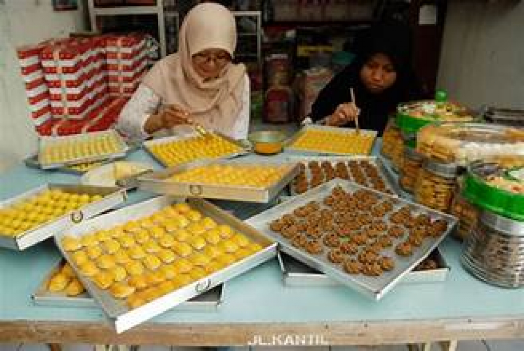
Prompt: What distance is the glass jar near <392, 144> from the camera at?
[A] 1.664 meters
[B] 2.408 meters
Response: A

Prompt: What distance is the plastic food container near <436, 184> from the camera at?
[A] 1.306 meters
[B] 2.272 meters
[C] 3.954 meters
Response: A

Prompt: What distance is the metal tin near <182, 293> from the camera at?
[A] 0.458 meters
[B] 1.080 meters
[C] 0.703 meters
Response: B

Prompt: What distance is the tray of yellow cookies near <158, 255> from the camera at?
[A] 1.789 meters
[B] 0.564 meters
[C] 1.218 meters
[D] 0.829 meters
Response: C

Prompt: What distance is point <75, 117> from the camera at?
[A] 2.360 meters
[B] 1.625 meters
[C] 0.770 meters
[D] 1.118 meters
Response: A

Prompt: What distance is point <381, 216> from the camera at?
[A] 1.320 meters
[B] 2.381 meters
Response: A

